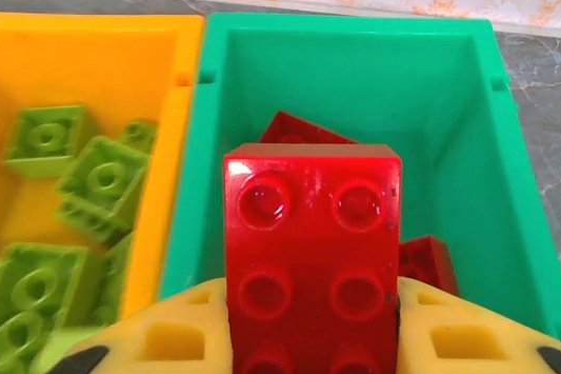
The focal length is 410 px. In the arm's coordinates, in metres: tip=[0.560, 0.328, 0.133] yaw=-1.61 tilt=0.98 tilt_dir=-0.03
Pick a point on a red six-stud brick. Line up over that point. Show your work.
Red six-stud brick: pixel (313, 255)
Spot straight below the gripper: (321, 301)
Error right in the picture ≈ -0.002 m
Error up in the picture ≈ 0.003 m
Picture right, in the arm's axes = (cos(yaw), sin(yaw)) = (cos(-1.61), sin(-1.61)) = (-0.039, -0.999)
Picture up, in the arm's axes = (-sin(yaw), cos(yaw)) = (0.999, -0.039)
Move = error right × picture right + error up × picture up = -0.002 × (-0.039, -0.999) + 0.003 × (0.999, -0.039) = (0.003, 0.002) m
Target = tip + move = (0.560, 0.328) + (0.003, 0.002) = (0.563, 0.330) m
Distance to move = √(0.003² + 0.002²) = 0.004 m
Lined up already (within 0.02 m)? 0.004 < 0.02, so yes
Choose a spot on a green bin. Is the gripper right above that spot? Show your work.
Green bin: pixel (342, 65)
Spot straight below the gripper: (321, 301)
Error right in the picture ≈ 0.008 m
Error up in the picture ≈ 0.105 m
Picture right, in the arm's axes = (cos(yaw), sin(yaw)) = (cos(-1.61), sin(-1.61)) = (-0.039, -0.999)
Picture up, in the arm's axes = (-sin(yaw), cos(yaw)) = (0.999, -0.039)
Move = error right × picture right + error up × picture up = 0.008 × (-0.039, -0.999) + 0.105 × (0.999, -0.039) = (0.105, -0.012) m
Target = tip + move = (0.560, 0.328) + (0.105, -0.012) = (0.665, 0.316) m
Distance to move = √(0.105² + (-0.012)²) = 0.106 m
Lined up (within 0.02 m)? 0.106 ≥ 0.02, so no
